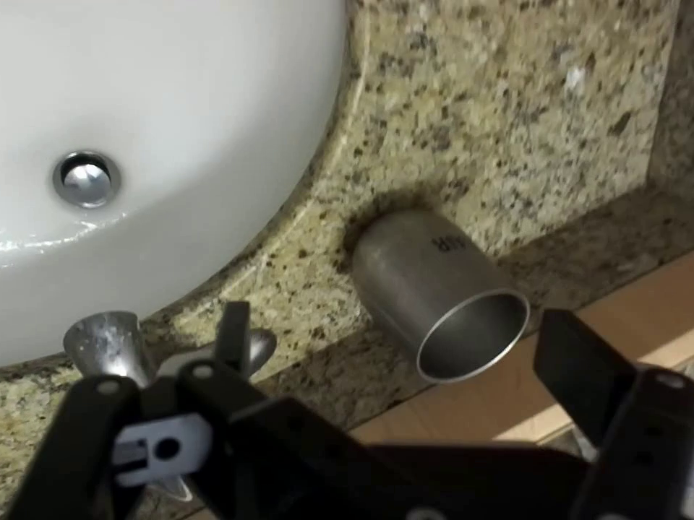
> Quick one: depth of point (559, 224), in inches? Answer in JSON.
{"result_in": 19.1}
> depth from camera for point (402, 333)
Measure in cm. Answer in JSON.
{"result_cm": 33.1}
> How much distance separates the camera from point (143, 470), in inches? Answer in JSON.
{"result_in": 4.3}
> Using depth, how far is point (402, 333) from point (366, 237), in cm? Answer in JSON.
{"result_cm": 7.6}
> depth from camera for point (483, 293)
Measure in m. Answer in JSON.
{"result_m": 0.312}
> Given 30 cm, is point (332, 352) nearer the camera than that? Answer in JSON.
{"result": false}
